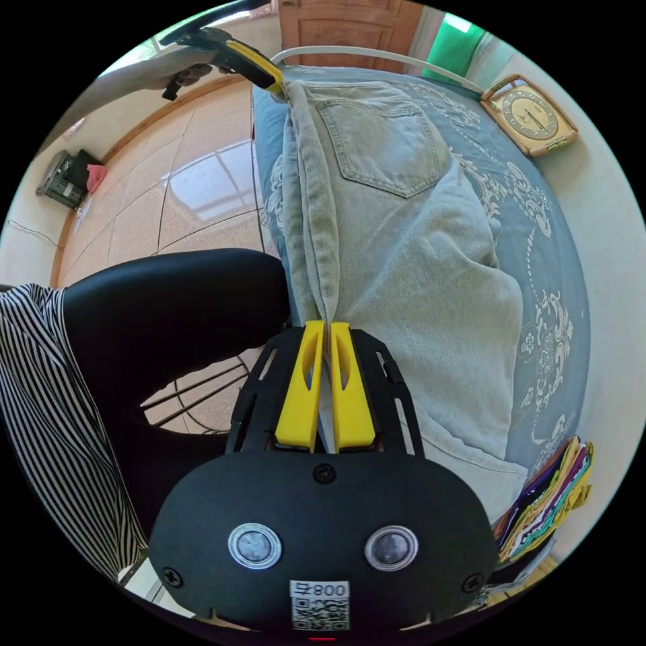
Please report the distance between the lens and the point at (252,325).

Measured from the camera, the point at (252,325) is 0.218 m away.

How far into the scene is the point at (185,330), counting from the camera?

The estimated depth of the point at (185,330) from the camera is 0.174 m.

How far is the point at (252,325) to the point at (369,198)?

A straight line from the point at (252,325) to the point at (369,198) would be 0.210 m long.

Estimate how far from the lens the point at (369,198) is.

The estimated depth of the point at (369,198) from the camera is 0.191 m.

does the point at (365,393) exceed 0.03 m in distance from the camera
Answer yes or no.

Yes

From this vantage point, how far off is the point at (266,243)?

The camera is separated from the point at (266,243) by 0.717 m.

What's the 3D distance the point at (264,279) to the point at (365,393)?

A string stretched from the point at (264,279) to the point at (365,393) would measure 0.185 m.

